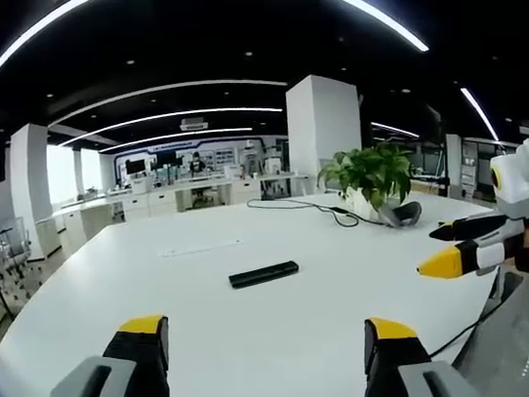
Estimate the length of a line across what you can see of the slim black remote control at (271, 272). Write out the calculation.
Actual size ≈ 15.1 cm
Edges: (230, 283), (299, 266)
Size in pixels = √((299 − 230)² + (283 − 266)²) = 71 px
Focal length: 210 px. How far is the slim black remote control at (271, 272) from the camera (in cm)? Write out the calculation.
Depth = focal length × actual size ÷ size in pixels = 210 × 15.1 ÷ 71 = 44.7 cm
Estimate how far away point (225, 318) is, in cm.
30.3
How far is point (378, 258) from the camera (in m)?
0.452
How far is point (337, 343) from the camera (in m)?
0.235
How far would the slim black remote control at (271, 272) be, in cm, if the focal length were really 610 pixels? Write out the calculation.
Depth = focal length × actual size ÷ size in pixels = 610 × 15.1 ÷ 71 = 129.7 cm
